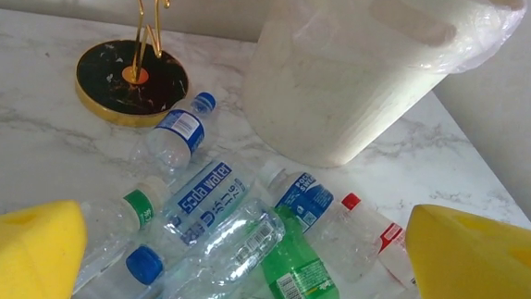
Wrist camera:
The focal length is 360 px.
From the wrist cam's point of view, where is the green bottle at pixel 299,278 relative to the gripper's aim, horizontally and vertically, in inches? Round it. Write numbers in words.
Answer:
Two inches right and ten inches down
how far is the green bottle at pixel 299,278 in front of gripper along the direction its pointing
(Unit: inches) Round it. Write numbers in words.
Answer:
Six inches
